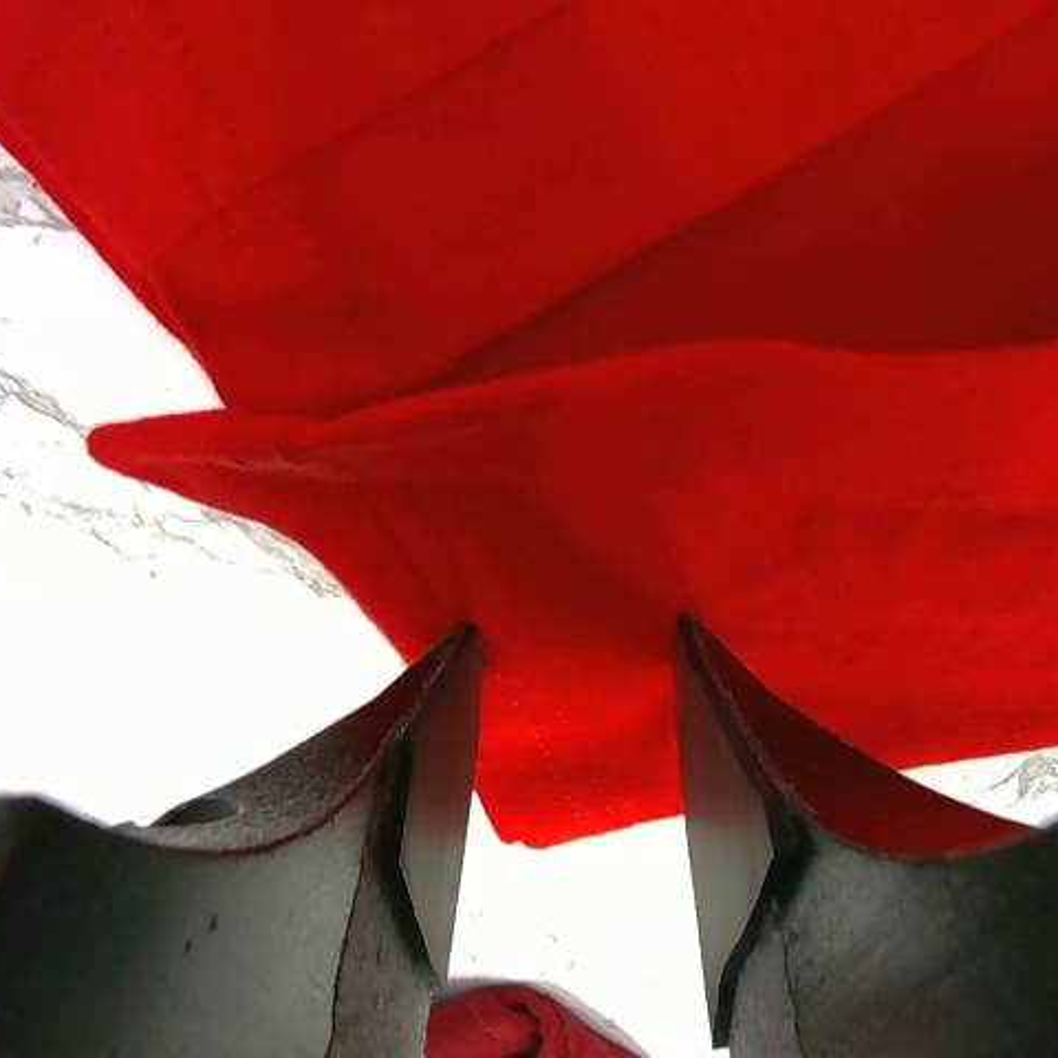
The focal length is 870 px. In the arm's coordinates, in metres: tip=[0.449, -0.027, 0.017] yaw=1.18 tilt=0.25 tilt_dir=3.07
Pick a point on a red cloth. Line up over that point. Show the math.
Red cloth: at (827, 329)
Spot straight below the gripper: (573, 640)
Gap right in the picture ≈ 0.033 m
Gap up in the picture ≈ 0.058 m
Picture right, in the arm's axes = (cos(yaw), sin(yaw)) = (cos(1.18), sin(1.18)) = (0.381, 0.925)
Picture up, in the arm's axes = (-sin(yaw), cos(yaw)) = (-0.925, 0.381)
Move = gap right * picture right + gap up * picture up = 0.033 * (0.381, 0.925) + 0.058 * (-0.925, 0.381) = (-0.041, 0.053) m
Target = tip + move = (0.449, -0.027) + (-0.041, 0.053) = (0.408, 0.026) m
Distance to move = sqrt((-0.041)^2 + 0.053^2) = 0.067 m
Already lined up (within 0.02 m)? 0.067 >= 0.02, so no
